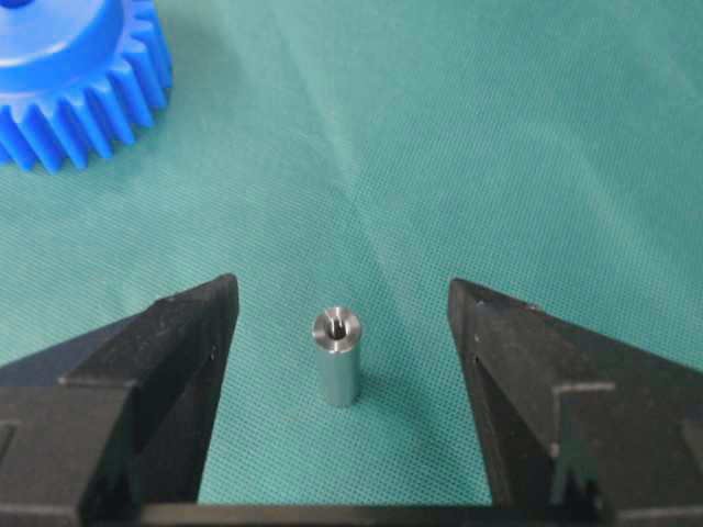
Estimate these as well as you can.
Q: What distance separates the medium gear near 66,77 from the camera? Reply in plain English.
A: The medium gear near 66,77 sits 22.5 centimetres from the camera.
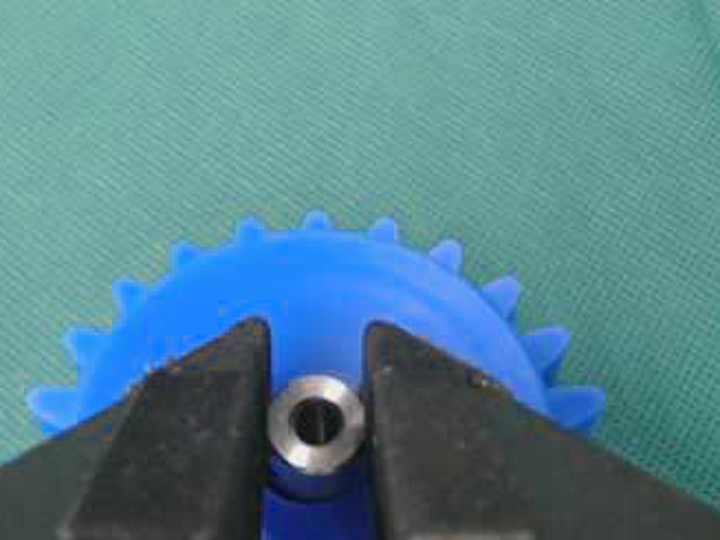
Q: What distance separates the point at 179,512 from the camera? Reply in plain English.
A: The point at 179,512 sits 10.1 centimetres from the camera.
